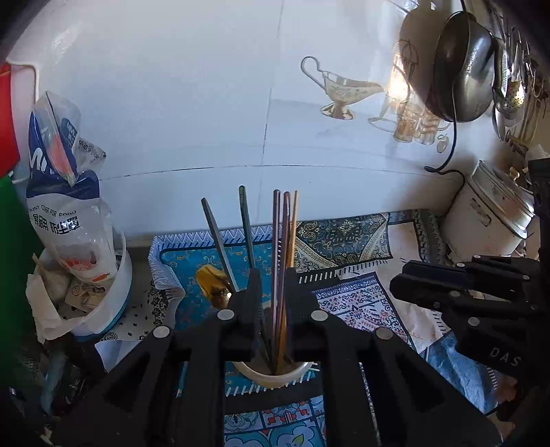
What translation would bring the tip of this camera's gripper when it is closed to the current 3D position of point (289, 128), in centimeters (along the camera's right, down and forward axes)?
(1.9, -15.8, 13.1)

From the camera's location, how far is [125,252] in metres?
0.235

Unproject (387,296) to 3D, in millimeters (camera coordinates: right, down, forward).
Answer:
(215, 143, 345)

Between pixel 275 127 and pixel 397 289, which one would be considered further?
pixel 275 127

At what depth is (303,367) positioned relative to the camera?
6.71 inches

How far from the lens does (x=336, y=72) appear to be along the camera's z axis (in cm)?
21.5

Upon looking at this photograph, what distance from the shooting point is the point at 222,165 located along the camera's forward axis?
27.6cm

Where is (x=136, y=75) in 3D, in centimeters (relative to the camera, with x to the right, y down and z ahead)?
(-15.9, -16.8, 15.9)

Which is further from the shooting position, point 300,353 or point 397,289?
point 397,289

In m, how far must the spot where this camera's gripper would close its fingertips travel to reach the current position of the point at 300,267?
0.261

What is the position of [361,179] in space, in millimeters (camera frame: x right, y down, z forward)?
(155, -75, 350)

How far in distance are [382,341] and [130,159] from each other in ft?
1.029

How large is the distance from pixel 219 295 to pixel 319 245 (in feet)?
0.855

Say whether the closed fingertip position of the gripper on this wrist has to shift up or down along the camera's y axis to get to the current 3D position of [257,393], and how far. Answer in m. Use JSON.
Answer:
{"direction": "down", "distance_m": 0.192}

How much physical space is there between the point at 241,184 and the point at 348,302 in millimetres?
265

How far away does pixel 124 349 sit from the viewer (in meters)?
0.187

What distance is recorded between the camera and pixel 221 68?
188mm

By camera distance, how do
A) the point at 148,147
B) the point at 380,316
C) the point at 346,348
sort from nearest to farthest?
the point at 346,348, the point at 148,147, the point at 380,316

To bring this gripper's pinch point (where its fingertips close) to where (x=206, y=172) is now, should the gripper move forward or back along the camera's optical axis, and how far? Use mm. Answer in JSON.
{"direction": "forward", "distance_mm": 145}

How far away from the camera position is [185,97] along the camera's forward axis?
0.199m

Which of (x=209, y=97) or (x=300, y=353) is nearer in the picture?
(x=300, y=353)

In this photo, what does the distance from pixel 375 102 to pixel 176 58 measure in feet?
0.899

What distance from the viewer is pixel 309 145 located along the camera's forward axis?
0.286 m

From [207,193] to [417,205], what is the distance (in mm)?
484

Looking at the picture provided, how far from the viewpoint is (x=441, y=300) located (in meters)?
0.091

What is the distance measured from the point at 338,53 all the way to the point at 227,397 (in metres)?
0.465

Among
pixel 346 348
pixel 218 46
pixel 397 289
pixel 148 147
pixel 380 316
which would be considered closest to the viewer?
pixel 346 348
